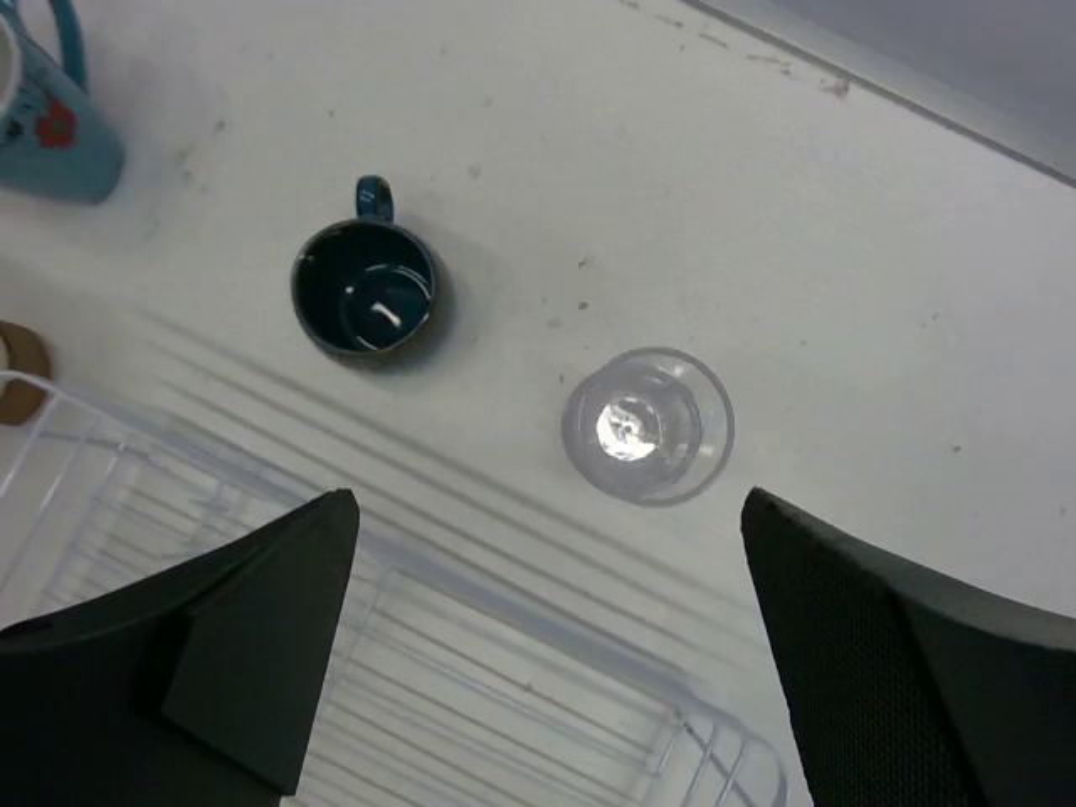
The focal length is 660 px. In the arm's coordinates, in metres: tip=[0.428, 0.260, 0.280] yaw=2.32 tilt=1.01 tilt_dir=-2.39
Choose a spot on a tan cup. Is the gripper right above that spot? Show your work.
Tan cup: pixel (27, 353)
Going straight down, the gripper lands at: (552, 501)
Offset right in the picture ~ -0.302 m
Offset up in the picture ~ 0.085 m
Picture right, in the arm's axes = (cos(yaw), sin(yaw)) = (cos(2.32), sin(2.32)) = (-0.681, 0.732)
Picture up, in the arm's axes = (-sin(yaw), cos(yaw)) = (-0.732, -0.681)
Move = offset right * picture right + offset up * picture up = -0.302 * (-0.681, 0.732) + 0.085 * (-0.732, -0.681) = (0.143, -0.279) m
New position = tip + move = (0.428, 0.260) + (0.143, -0.279) = (0.571, -0.019) m
Distance to move = sqrt(0.143**2 + (-0.279)**2) = 0.314 m
Lined up (within 0.02 m)? 0.314 >= 0.02, so no
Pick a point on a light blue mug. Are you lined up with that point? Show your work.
Light blue mug: pixel (61, 152)
Going straight down, the gripper lands at: (552, 501)
Offset right in the picture ~ -0.257 m
Offset up in the picture ~ 0.182 m
Picture right, in the arm's axes = (cos(yaw), sin(yaw)) = (cos(2.32), sin(2.32)) = (-0.681, 0.732)
Picture up, in the arm's axes = (-sin(yaw), cos(yaw)) = (-0.732, -0.681)
Move = offset right * picture right + offset up * picture up = -0.257 * (-0.681, 0.732) + 0.182 * (-0.732, -0.681) = (0.042, -0.312) m
New position = tip + move = (0.428, 0.260) + (0.042, -0.312) = (0.470, -0.052) m
Distance to move = sqrt(0.042**2 + (-0.312)**2) = 0.315 m
Lined up (within 0.02 m)? 0.315 >= 0.02, so no
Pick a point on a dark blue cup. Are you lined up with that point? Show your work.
Dark blue cup: pixel (363, 276)
Going straight down, the gripper lands at: (552, 501)
Offset right in the picture ~ -0.111 m
Offset up in the picture ~ 0.132 m
Picture right, in the arm's axes = (cos(yaw), sin(yaw)) = (cos(2.32), sin(2.32)) = (-0.681, 0.732)
Picture up, in the arm's axes = (-sin(yaw), cos(yaw)) = (-0.732, -0.681)
Move = offset right * picture right + offset up * picture up = -0.111 * (-0.681, 0.732) + 0.132 * (-0.732, -0.681) = (-0.021, -0.171) m
New position = tip + move = (0.428, 0.260) + (-0.021, -0.171) = (0.407, 0.089) m
Distance to move = sqrt((-0.021)**2 + (-0.171)**2) = 0.172 m
Lined up (within 0.02 m)? 0.172 >= 0.02, so no
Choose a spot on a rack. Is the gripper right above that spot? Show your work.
Rack: pixel (473, 693)
Going straight down, the gripper lands at: (552, 501)
Offset right in the picture ~ -0.048 m
Offset up in the picture ~ -0.113 m
Picture right, in the arm's axes = (cos(yaw), sin(yaw)) = (cos(2.32), sin(2.32)) = (-0.681, 0.732)
Picture up, in the arm's axes = (-sin(yaw), cos(yaw)) = (-0.732, -0.681)
Move = offset right * picture right + offset up * picture up = -0.048 * (-0.681, 0.732) + (-0.113) * (-0.732, -0.681) = (0.115, 0.042) m
New position = tip + move = (0.428, 0.260) + (0.115, 0.042) = (0.543, 0.302) m
Distance to move = sqrt(0.115**2 + 0.042**2) = 0.122 m
Lined up (within 0.02 m)? 0.122 >= 0.02, so no
